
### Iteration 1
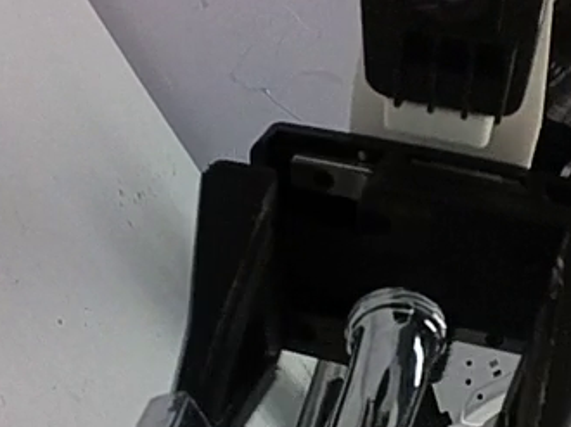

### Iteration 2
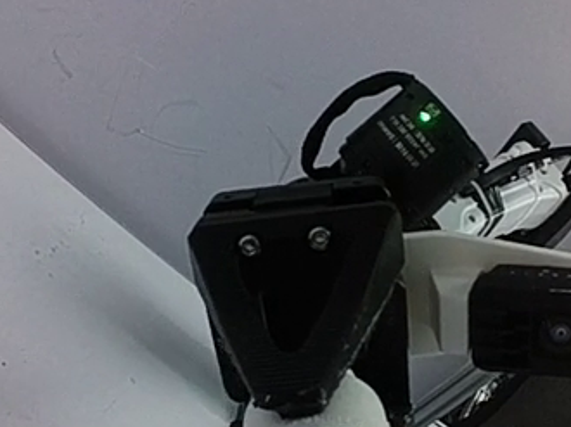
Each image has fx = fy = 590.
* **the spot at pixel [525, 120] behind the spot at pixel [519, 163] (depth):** 25.8 centimetres
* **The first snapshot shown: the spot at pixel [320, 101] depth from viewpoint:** 65.7 centimetres
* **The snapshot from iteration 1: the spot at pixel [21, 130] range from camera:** 45.5 centimetres
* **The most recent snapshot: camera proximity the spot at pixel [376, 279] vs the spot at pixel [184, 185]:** the spot at pixel [376, 279]
